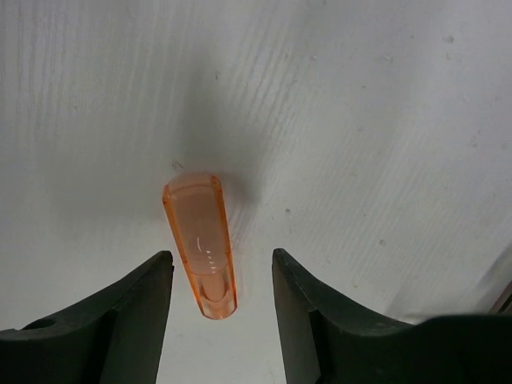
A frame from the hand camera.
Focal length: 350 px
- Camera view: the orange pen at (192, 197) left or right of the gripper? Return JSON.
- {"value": "left"}
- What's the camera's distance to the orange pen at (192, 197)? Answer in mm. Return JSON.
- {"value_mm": 151}
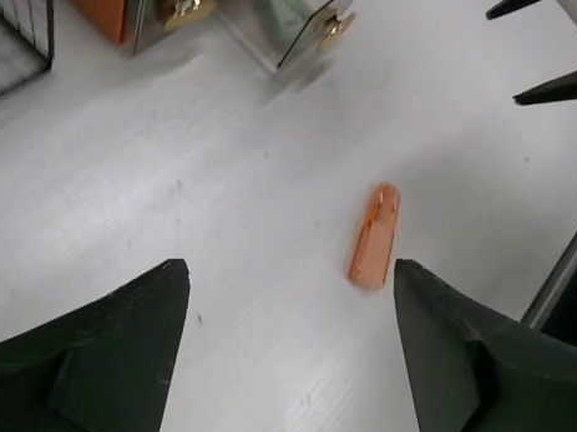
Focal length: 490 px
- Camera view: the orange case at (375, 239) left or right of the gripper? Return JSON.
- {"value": "right"}
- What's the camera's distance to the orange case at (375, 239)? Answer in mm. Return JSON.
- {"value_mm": 359}
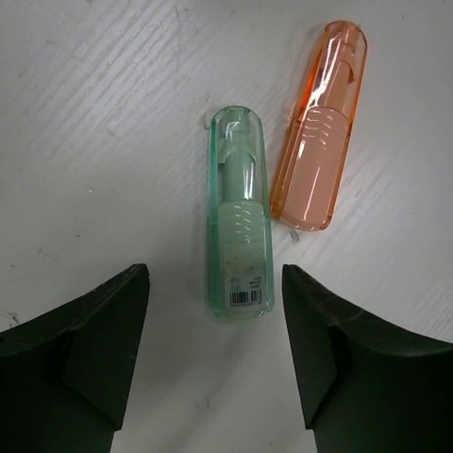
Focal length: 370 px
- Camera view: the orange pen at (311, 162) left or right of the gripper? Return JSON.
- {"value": "right"}
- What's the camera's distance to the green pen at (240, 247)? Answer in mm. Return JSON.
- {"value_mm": 146}
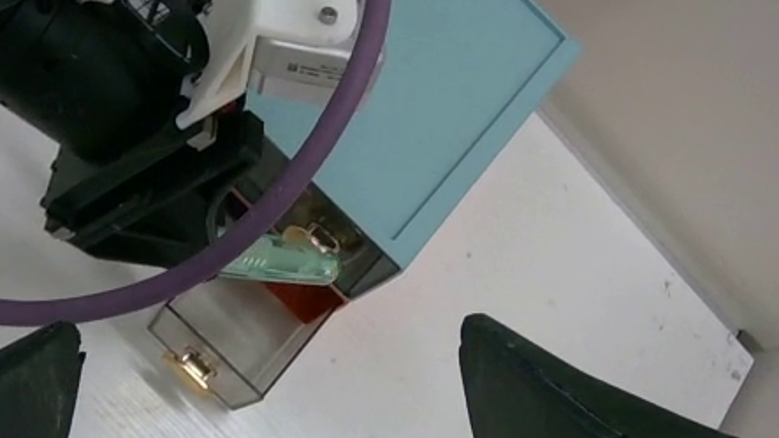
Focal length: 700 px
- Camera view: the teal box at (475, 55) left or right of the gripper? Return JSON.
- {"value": "right"}
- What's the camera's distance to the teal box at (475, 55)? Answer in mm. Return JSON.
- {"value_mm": 440}
